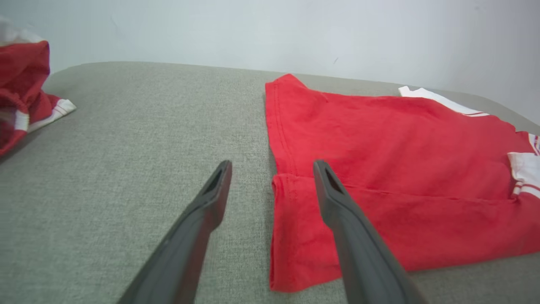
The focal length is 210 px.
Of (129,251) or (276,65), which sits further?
(276,65)

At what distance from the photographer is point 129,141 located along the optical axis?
0.646 ft

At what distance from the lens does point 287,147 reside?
202mm

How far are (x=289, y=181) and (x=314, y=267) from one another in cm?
6.0

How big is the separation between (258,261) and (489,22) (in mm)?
838

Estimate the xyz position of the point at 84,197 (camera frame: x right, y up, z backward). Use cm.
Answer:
(-13.8, -3.9, -15.0)

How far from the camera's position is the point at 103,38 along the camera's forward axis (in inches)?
18.75

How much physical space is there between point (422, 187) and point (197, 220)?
0.211 m

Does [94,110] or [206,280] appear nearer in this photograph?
[206,280]

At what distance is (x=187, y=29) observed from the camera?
480 mm

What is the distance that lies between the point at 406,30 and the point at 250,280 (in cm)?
66.8

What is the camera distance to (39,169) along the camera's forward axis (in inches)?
6.45

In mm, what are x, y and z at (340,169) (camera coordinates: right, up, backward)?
(69, -22, -195)

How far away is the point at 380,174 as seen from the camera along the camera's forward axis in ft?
0.645

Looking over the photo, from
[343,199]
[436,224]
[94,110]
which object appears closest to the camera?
[343,199]

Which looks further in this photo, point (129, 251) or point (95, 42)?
point (95, 42)

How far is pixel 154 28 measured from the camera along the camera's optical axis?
0.474m

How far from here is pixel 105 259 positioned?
0.124 m

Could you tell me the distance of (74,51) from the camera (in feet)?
1.599

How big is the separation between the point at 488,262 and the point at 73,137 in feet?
1.254

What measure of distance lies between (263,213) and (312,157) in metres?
0.071

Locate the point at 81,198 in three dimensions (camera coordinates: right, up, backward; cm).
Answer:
(-13.9, -3.9, -15.0)

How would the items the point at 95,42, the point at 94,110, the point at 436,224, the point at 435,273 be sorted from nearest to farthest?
the point at 435,273, the point at 436,224, the point at 94,110, the point at 95,42
